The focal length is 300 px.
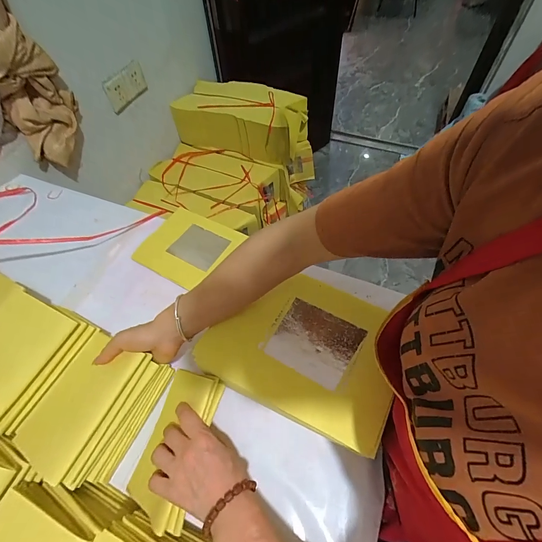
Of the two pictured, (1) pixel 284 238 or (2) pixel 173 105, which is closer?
(1) pixel 284 238

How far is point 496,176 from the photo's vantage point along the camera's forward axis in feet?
0.595

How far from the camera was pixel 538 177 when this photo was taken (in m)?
0.164

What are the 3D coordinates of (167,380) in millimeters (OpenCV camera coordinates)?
(-160, 169, 469)

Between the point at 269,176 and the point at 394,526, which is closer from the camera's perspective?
the point at 394,526

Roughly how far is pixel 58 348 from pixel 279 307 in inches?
12.42

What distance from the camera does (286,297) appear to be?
0.414m

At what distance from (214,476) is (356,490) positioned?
7.81 inches

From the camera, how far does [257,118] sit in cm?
108.6

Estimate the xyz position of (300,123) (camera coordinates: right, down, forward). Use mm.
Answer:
(111, -554, 1138)

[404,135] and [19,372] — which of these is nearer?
[19,372]

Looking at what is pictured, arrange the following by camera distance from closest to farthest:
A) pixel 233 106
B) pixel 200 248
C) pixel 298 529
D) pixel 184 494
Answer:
1. pixel 184 494
2. pixel 298 529
3. pixel 200 248
4. pixel 233 106

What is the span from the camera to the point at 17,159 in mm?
854

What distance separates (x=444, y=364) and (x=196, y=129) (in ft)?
4.336

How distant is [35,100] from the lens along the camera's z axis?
2.472ft

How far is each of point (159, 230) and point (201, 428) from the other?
44.0 centimetres

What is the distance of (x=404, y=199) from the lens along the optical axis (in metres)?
0.239

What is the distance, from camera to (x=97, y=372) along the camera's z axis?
0.409 m

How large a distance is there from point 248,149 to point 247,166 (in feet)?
0.211

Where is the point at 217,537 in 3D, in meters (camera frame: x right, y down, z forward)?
(-0.049, 0.246, 0.280)

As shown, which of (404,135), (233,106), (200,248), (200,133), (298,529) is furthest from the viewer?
(404,135)

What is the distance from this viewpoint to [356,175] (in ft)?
7.143

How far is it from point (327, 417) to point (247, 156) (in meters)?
1.106
